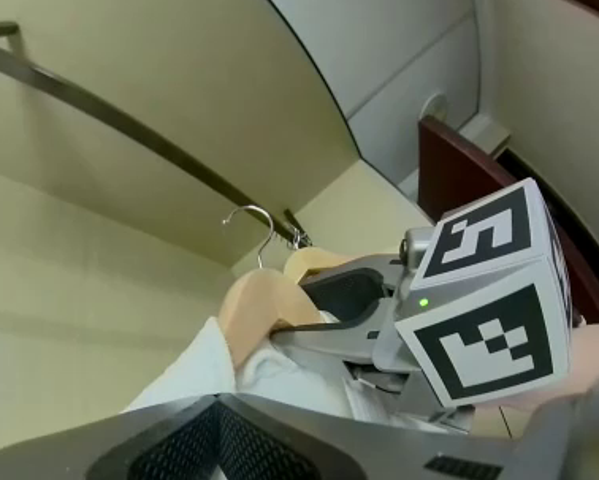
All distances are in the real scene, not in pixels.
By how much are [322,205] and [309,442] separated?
72.4 cm

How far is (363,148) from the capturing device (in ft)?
3.086

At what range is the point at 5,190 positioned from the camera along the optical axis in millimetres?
229

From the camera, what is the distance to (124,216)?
471mm

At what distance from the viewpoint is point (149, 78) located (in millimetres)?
333

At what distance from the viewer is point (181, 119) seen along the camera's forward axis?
0.417m

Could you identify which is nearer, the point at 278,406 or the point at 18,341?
the point at 278,406

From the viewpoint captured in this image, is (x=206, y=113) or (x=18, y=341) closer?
(x=18, y=341)

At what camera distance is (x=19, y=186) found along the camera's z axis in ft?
0.866

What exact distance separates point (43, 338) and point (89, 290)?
0.125 meters

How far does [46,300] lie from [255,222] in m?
0.580

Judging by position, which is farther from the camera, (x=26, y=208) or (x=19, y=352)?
(x=26, y=208)

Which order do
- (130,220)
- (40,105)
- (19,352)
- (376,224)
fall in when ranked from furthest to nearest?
1. (376,224)
2. (130,220)
3. (40,105)
4. (19,352)

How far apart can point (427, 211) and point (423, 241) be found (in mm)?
929

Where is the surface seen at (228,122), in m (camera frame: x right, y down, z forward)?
(-0.135, -0.254, 0.479)

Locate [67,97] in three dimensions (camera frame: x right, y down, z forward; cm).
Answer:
(-21.1, -15.8, 15.1)

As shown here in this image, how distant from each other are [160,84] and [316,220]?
0.542 meters

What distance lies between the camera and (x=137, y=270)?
0.430 m

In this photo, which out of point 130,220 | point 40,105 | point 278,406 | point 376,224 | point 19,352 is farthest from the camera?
point 376,224

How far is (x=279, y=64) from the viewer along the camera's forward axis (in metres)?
0.448

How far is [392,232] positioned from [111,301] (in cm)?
66.3

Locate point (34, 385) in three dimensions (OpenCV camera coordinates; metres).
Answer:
(-0.306, 0.174, 0.136)

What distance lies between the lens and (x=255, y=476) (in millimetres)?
65
